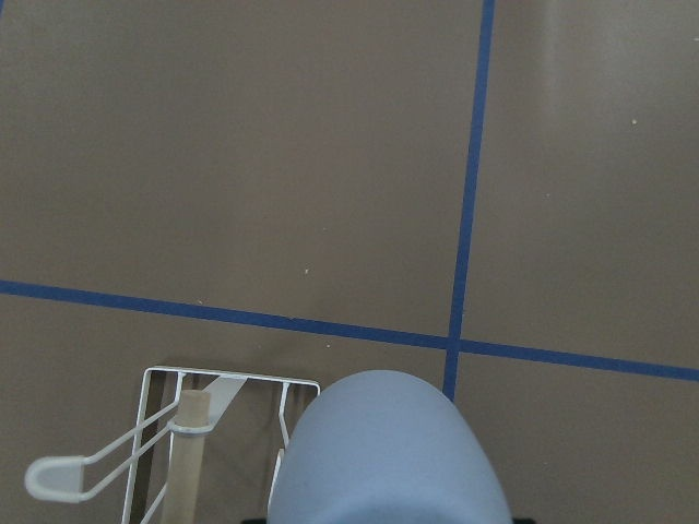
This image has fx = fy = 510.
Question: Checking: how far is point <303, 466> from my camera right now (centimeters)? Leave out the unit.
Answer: 12.8

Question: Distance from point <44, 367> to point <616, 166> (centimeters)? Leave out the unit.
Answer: 49.5

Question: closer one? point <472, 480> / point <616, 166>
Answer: point <472, 480>

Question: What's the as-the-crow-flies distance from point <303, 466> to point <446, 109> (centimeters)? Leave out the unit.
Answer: 36.7

